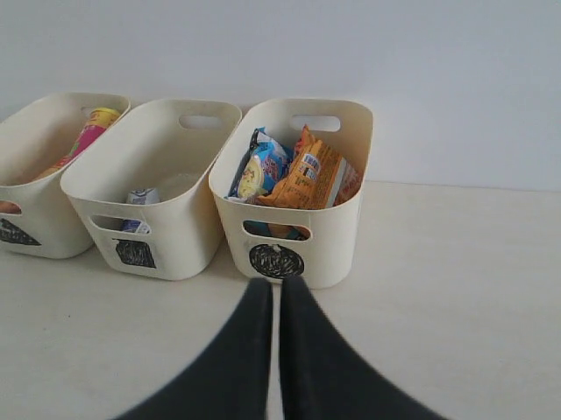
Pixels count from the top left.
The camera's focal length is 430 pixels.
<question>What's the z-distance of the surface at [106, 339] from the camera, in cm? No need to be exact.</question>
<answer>51</answer>
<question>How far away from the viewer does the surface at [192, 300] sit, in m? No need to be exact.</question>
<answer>0.54</answer>
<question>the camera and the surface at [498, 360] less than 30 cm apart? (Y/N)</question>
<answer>N</answer>
